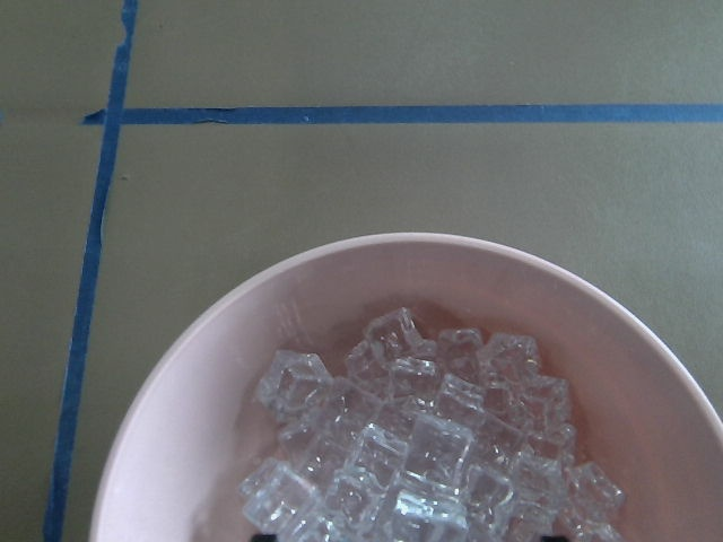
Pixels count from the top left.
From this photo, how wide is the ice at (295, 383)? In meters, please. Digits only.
0.031

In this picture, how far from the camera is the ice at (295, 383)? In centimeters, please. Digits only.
22.6

